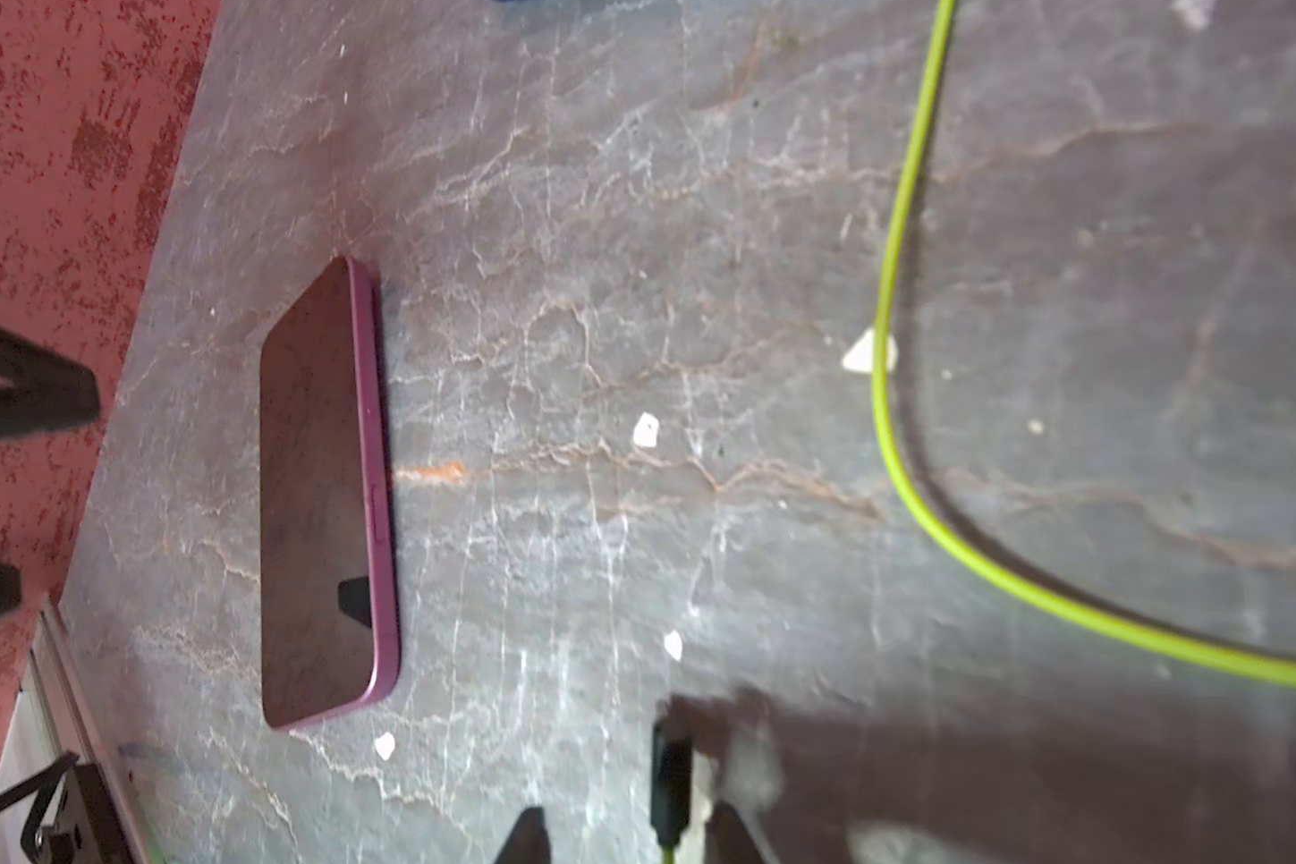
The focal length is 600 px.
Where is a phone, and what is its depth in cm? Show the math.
Location: (326, 573)
Edges: (327, 267), (330, 715)
Apparent size = √((330 - 327)² + (715 - 267)²) = 448 px
Physical size ≈ 14.7 cm
Distance = focal length · physical size / apparent size = 600 · 14.7 / 448 = 19.7 cm
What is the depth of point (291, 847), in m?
0.198
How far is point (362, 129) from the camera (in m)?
0.250
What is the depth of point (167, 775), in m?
0.268
